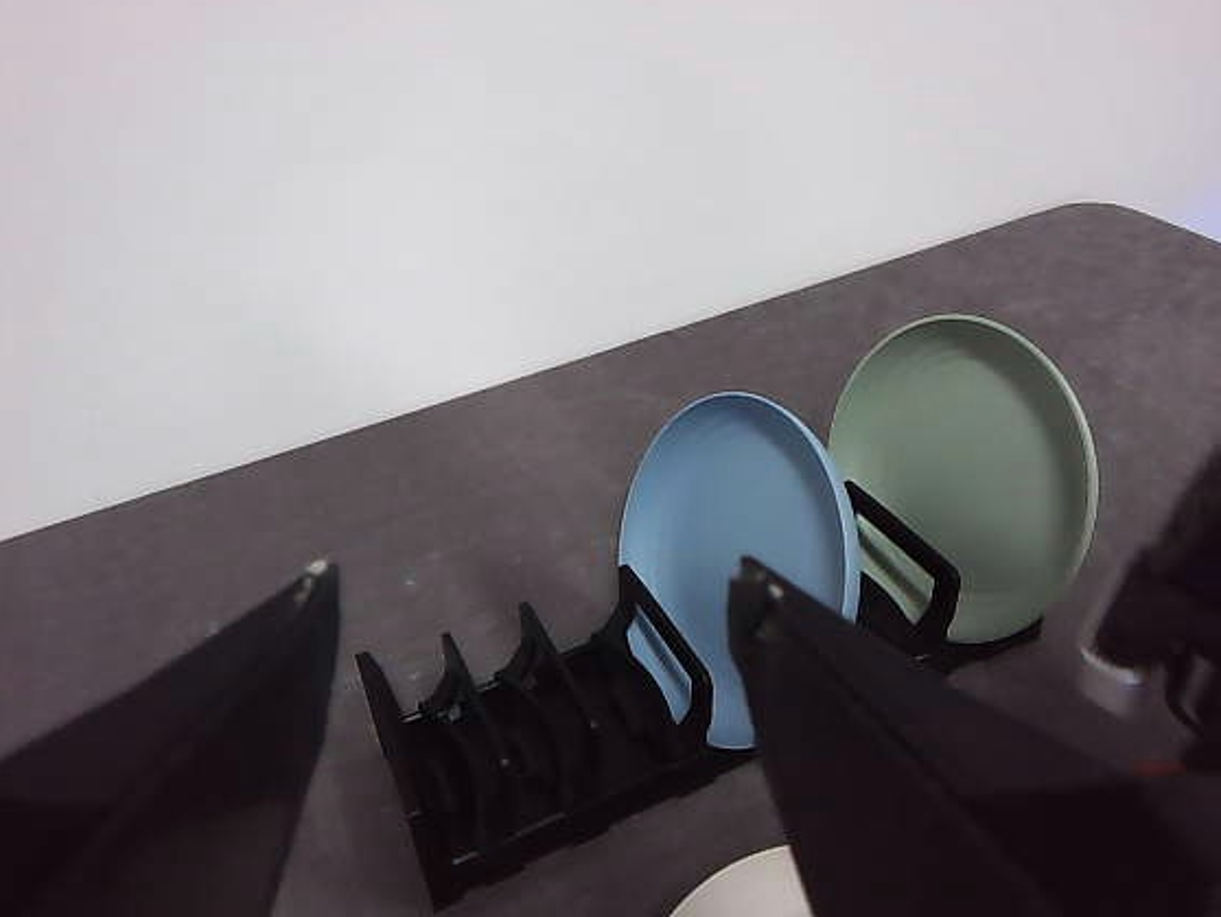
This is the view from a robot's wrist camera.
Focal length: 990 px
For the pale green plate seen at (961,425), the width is 5.4 in.
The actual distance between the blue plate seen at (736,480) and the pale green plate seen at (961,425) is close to 6.0 in.
